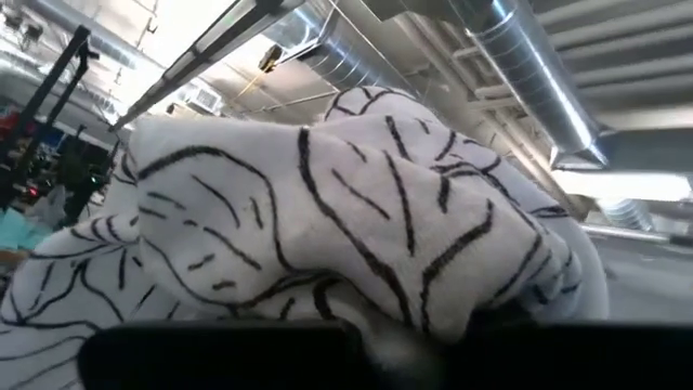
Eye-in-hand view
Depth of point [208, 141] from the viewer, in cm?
Approx. 7.3 cm.
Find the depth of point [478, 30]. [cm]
Approx. 196.2 cm.
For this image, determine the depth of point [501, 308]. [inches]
Approx. 2.4 in.
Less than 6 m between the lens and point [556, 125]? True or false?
True.
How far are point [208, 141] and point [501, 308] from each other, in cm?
Approx. 6.5 cm.
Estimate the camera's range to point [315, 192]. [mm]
Approx. 69 mm.
